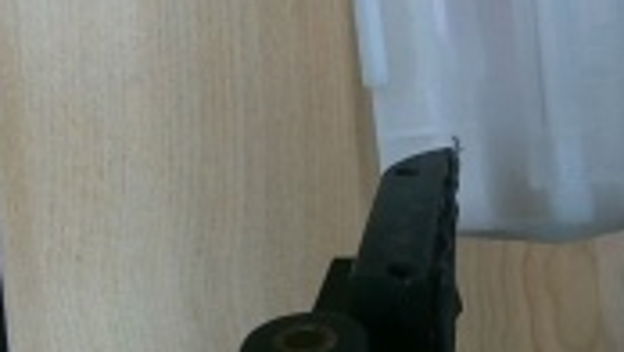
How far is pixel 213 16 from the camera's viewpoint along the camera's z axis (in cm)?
18.5

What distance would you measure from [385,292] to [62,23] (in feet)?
0.459

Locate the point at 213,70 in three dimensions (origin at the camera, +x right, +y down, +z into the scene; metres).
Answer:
(-0.021, -0.024, 0.185)

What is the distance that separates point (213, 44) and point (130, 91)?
22mm

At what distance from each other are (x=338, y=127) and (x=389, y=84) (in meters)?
0.019

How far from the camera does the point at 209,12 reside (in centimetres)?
18.5

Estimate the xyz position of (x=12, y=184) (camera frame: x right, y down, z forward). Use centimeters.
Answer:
(-6.6, 0.2, 19.7)

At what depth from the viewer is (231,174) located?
185mm

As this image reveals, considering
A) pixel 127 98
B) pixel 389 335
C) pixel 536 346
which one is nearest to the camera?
pixel 389 335

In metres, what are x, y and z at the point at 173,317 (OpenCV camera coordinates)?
(-0.030, 0.032, 0.189)

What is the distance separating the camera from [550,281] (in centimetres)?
16.7

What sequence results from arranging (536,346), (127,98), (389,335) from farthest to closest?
(127,98) → (536,346) → (389,335)

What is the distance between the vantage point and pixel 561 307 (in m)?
0.167

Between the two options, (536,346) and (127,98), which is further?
(127,98)

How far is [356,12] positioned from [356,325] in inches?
3.99

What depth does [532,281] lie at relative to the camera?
0.168m

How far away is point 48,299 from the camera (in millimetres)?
195

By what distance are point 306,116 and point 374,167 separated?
0.062 ft

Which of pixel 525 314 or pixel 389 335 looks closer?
pixel 389 335

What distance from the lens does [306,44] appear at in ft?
0.589

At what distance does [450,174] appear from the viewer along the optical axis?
10.7 cm

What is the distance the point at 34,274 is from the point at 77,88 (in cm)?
4.4
